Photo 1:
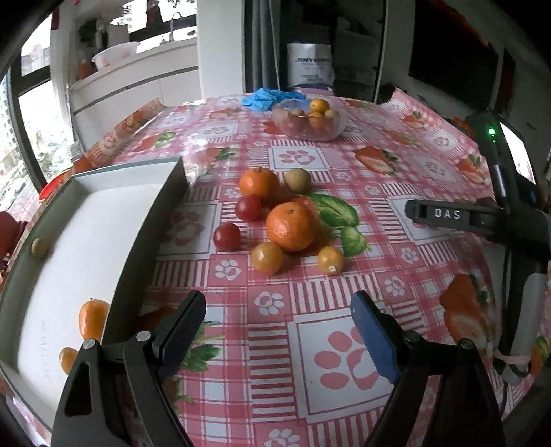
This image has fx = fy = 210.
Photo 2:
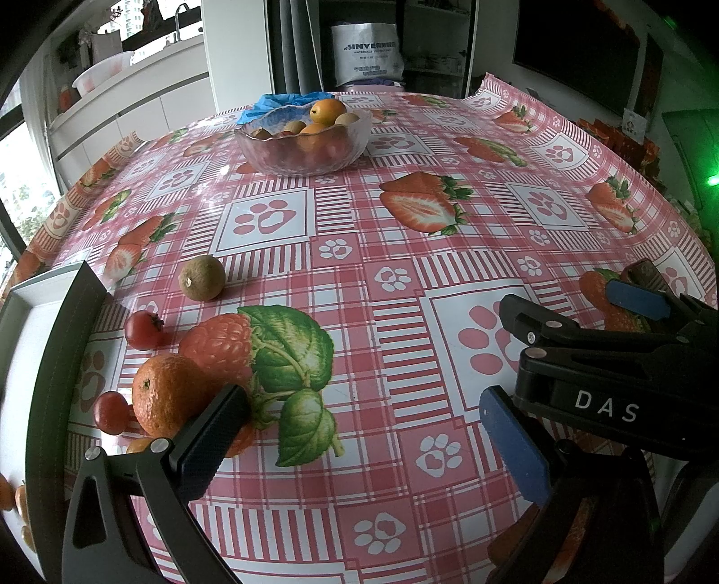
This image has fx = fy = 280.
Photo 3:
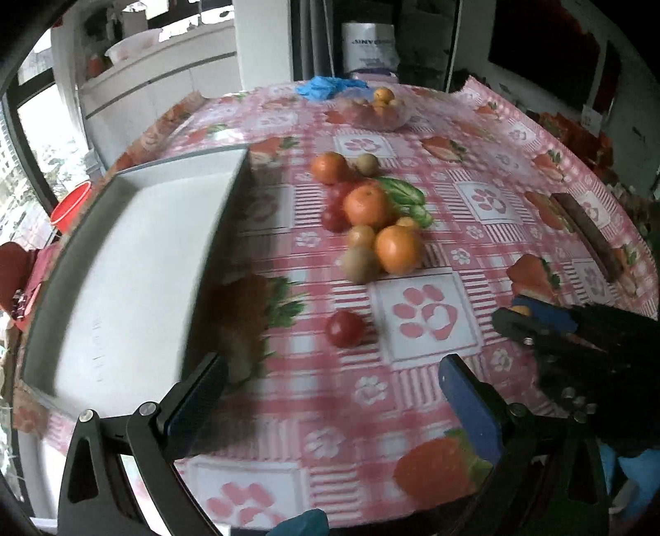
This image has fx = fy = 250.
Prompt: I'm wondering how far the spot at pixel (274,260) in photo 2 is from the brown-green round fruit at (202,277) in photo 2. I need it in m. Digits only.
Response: 0.048

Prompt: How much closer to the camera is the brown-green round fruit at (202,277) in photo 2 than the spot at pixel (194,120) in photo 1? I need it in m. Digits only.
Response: 0.276

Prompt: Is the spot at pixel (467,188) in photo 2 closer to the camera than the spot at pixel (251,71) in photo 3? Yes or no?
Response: Yes.

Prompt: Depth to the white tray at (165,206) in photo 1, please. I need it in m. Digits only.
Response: 0.179

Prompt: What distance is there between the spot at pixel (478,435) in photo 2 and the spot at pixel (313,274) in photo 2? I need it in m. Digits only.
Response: 0.120

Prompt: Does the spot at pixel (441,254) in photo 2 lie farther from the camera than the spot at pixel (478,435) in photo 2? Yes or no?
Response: Yes.

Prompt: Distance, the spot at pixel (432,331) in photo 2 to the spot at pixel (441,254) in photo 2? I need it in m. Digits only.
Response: 0.056

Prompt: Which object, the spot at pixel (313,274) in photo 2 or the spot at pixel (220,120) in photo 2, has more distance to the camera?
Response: spot at pixel (220,120) in photo 2

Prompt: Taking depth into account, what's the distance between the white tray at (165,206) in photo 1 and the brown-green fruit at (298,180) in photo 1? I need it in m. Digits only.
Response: 0.132

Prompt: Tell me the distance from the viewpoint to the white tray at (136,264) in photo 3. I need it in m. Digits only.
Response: 0.188

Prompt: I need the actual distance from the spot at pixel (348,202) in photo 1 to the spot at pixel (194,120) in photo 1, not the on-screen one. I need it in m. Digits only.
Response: 0.397

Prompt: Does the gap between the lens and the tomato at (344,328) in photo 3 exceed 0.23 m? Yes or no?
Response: No.

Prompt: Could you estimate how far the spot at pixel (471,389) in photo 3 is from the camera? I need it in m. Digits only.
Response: 0.078

